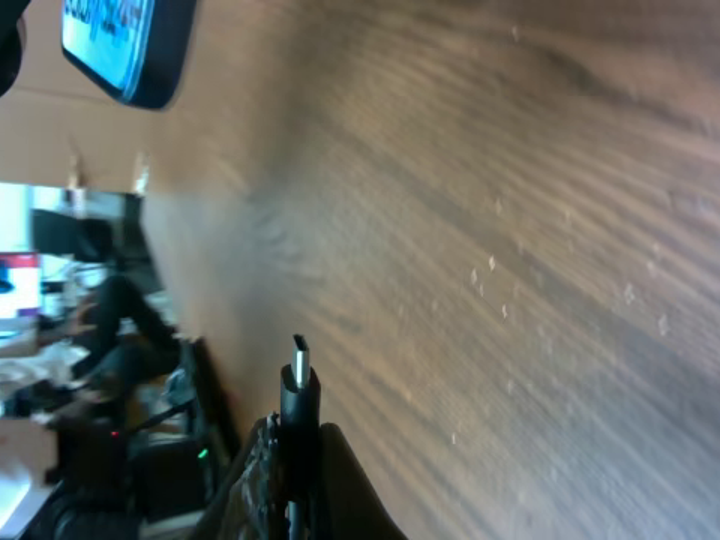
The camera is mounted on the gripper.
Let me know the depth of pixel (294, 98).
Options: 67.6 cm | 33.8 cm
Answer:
33.8 cm
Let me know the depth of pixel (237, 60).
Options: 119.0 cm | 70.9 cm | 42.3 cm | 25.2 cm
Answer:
42.3 cm
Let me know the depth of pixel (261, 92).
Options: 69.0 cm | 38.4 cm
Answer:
38.4 cm
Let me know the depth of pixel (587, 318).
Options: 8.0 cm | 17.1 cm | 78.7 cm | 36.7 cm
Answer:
17.1 cm
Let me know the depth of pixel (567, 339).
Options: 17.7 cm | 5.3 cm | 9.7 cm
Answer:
17.7 cm
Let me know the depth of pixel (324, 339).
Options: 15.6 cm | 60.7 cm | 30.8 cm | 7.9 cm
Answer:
30.8 cm
